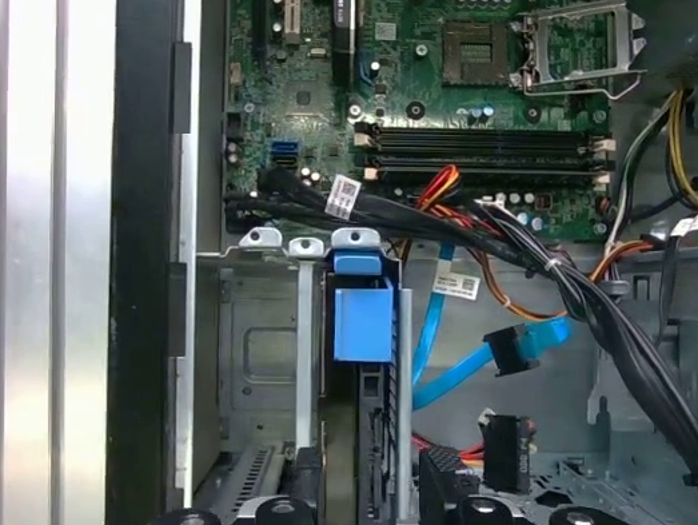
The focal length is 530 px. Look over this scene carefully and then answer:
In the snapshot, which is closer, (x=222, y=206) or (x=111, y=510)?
(x=111, y=510)

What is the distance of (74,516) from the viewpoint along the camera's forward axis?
1.111ft

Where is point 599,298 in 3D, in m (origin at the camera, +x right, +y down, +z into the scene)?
(0.123, 0.018, 0.261)

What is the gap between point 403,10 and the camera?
0.340m

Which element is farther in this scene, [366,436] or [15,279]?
[15,279]

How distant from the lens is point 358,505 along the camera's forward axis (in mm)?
193

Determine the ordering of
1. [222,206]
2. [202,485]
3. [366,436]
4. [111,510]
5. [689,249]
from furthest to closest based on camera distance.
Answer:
1. [222,206]
2. [202,485]
3. [689,249]
4. [366,436]
5. [111,510]

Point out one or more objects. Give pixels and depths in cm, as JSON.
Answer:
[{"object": "disk", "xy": [363, 322], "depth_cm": 19.1}, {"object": "black plug", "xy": [513, 349], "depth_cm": 16.3}]

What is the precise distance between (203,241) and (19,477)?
220 mm

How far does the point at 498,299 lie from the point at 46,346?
0.961ft

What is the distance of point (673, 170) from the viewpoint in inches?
12.53

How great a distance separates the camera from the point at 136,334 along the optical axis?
17.1 centimetres

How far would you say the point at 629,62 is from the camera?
1.038 feet

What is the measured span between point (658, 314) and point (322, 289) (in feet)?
0.587

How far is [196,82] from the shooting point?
0.596ft

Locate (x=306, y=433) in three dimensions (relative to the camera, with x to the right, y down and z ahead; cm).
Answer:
(-1.6, 6.2, 19.2)

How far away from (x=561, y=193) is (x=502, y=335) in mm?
205

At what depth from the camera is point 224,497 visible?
0.828 ft
